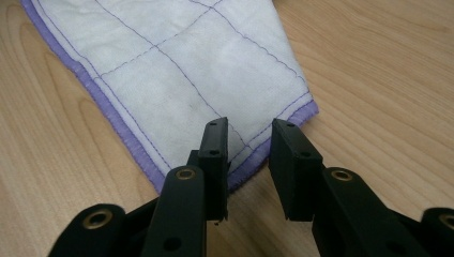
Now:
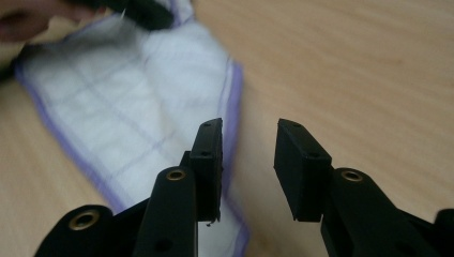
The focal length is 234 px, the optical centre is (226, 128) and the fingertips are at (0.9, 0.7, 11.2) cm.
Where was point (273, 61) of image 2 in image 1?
[292, 15]
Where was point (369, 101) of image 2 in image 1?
[408, 70]
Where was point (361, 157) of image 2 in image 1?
[390, 132]
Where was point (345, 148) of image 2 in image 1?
[373, 120]
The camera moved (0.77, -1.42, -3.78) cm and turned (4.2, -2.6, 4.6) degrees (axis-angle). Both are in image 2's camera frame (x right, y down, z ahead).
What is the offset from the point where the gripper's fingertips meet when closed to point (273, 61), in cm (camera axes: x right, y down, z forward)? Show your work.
In image 1: (292, 15)
Lens distortion: small
With the camera's turn undone = (292, 15) rotated by (-4.2, 2.6, -4.6) degrees = (293, 29)
Disparity in y = 29 - 61 = -32 px
Pixels from centre = 29 - 128 = -99 px
Depth = (focal length * move down - pixels from centre * move ahead) / disparity = (234 * (-1.42) - (-99) * (-3.78)) / (-32) = (-332.28 - 374.22) / (-32) = -706.5 / (-32) = 22.1 cm
Right of the camera = (x - centre x) * depth / focal length = (273 - 226) * 22.1 / 234 = 4.4 cm
Down from the camera = (y - centre y) * depth / focal length = (61 - 128) * 22.1 / 234 = -6.3 cm
From the fingertips = (right, down, depth) - fingertips = (4.4, -6.3, 22.1) - (0.9, 0.7, 11.2) = (3.5, -7.0, 10.9) cm
Between the fingers? no
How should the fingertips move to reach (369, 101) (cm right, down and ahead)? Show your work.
In image 1: (408, 70)
Lens distortion: small
With the camera's turn undone = (408, 70) rotated by (-4.2, 2.6, -4.6) degrees = (417, 71)
Disparity in x = 417 - 369 = 48 px
Pixels from centre = 417 - 226 = 191 px
Depth = (focal length * move right - pixels from centre * move ahead) / disparity = (234 * 0.77 - 191 * (-3.78)) / 48 = (180.18 - (-721.98)) / 48 = 902.16 / 48 = 18.8 cm
Right of the camera = (x - centre x) * depth / focal length = (369 - 226) * 18.8 / 234 = 11.5 cm
Down from the camera = (y - centre y) * depth / focal length = (101 - 128) * 18.8 / 234 = -2.2 cm
From the fingertips = (right, down, depth) - fingertips = (11.5, -2.2, 18.8) - (0.9, 0.7, 11.2) = (10.6, -2.9, 7.6) cm
Between the fingers? no
